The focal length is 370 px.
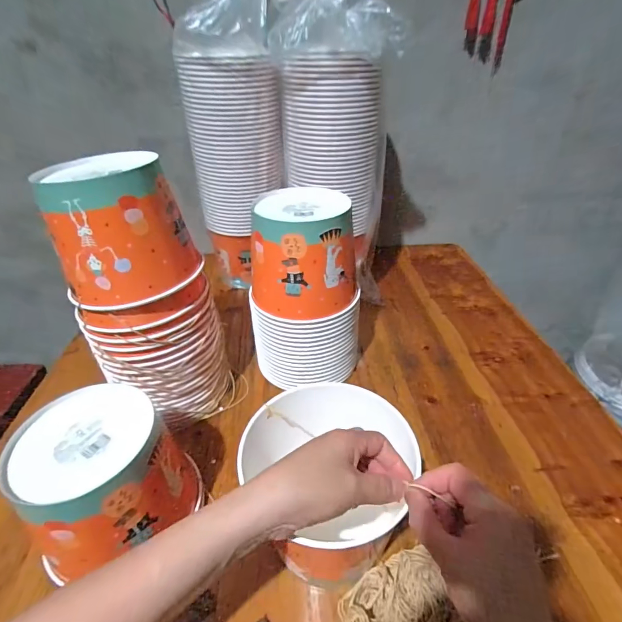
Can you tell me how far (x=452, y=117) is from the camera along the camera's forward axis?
0.821 metres

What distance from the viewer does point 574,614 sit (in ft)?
1.121

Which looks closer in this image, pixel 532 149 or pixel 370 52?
pixel 370 52

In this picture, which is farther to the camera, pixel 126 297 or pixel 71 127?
pixel 71 127

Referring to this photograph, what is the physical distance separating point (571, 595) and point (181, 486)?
395 mm

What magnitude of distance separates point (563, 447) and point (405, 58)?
0.723m

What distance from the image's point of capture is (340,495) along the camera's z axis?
258 millimetres

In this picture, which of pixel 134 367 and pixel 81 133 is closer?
pixel 134 367

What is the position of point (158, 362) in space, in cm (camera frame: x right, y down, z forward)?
(-19.2, 6.5, 47.1)

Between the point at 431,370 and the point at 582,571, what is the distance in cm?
29.2

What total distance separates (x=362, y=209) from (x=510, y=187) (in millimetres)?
505

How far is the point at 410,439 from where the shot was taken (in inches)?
13.84

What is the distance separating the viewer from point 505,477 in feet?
1.493

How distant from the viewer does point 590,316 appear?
1.150 metres

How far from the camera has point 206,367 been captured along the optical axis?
52.4cm

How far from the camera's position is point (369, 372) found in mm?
599

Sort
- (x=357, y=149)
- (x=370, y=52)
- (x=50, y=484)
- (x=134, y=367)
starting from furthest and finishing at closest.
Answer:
(x=357, y=149) > (x=370, y=52) > (x=134, y=367) > (x=50, y=484)

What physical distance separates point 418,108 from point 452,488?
77.4 centimetres

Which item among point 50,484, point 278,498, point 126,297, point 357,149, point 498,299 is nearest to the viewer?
point 278,498

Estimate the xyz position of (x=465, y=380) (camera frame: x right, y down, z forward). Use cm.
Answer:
(23.9, 10.7, 57.7)

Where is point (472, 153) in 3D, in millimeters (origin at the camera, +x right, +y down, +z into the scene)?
(378, -369, 874)

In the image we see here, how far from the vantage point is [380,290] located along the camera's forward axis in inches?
31.38

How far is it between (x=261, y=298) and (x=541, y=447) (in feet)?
1.358
